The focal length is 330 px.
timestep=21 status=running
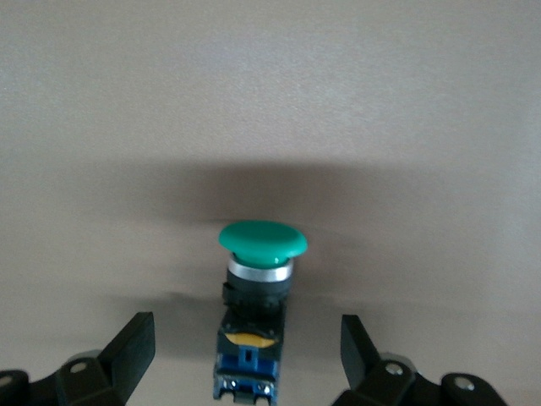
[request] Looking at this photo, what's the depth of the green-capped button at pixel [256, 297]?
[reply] The green-capped button at pixel [256, 297] appears at a camera distance of 13.5 cm.
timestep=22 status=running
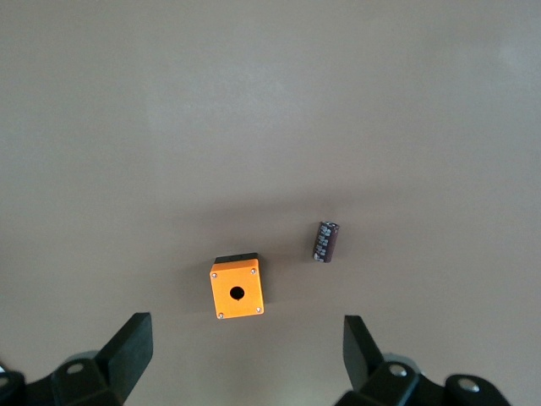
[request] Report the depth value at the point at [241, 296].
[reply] From the viewpoint of this photo, the point at [241, 296] is 49.9 cm away.
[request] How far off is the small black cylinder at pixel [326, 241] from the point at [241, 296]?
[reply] A string stretched from the point at [241, 296] to the small black cylinder at pixel [326, 241] would measure 15.8 cm.
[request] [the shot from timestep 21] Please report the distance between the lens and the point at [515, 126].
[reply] The point at [515, 126] lies at roughly 14.5 cm from the camera.
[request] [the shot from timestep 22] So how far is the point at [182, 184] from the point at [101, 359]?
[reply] The point at [182, 184] and the point at [101, 359] sit about 42.0 cm from each other.
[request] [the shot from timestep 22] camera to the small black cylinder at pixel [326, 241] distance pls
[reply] The small black cylinder at pixel [326, 241] sits 51.9 cm from the camera.
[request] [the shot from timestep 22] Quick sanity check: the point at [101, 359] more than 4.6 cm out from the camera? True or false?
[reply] True.
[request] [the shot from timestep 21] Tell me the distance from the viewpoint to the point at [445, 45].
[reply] Along the camera's viewing axis, the point at [445, 45] is 14.1 cm out.
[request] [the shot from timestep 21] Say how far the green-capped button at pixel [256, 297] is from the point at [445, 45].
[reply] The straight-line distance between the green-capped button at pixel [256, 297] and the point at [445, 45] is 13.5 cm.
